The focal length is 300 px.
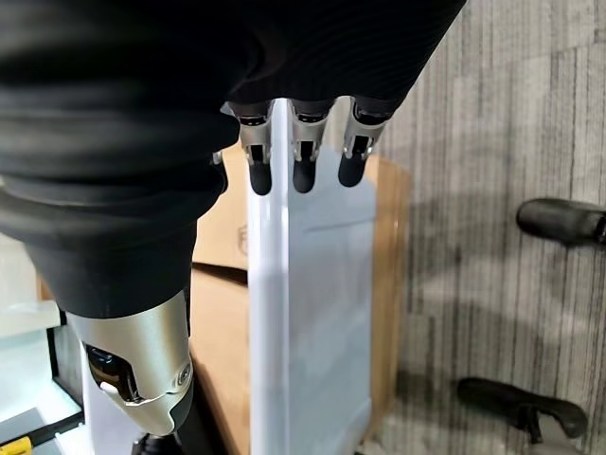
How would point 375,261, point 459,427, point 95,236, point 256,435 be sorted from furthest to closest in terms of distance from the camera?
point 459,427
point 375,261
point 256,435
point 95,236

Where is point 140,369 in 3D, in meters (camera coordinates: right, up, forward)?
(-0.037, -0.032, 0.075)

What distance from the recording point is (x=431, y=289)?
1.921 ft

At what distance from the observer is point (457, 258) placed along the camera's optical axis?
0.56 meters

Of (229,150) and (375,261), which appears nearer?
(229,150)

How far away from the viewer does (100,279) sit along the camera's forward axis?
5.8 centimetres

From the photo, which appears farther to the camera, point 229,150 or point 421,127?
point 421,127

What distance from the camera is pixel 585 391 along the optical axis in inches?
18.53

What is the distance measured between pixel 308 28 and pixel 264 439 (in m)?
0.22

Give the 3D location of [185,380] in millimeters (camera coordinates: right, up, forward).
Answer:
(-30, -40, 87)

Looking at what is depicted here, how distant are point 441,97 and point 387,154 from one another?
135 millimetres

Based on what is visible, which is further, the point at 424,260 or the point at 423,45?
the point at 424,260

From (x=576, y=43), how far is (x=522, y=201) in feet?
0.86

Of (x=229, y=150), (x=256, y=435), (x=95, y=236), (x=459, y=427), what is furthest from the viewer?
(x=459, y=427)

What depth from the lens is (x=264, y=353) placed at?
0.645 feet

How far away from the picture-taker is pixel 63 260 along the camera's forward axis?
5.5 cm

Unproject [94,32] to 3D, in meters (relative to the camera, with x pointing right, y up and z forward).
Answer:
(-0.025, 0.027, 0.039)

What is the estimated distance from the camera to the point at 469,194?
0.55 meters

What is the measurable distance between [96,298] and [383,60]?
8.4 cm

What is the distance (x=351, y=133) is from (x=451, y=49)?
1.947 feet

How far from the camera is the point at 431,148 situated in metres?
0.58

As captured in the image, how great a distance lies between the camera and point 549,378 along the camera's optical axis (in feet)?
1.63

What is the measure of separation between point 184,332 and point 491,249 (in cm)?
59.7
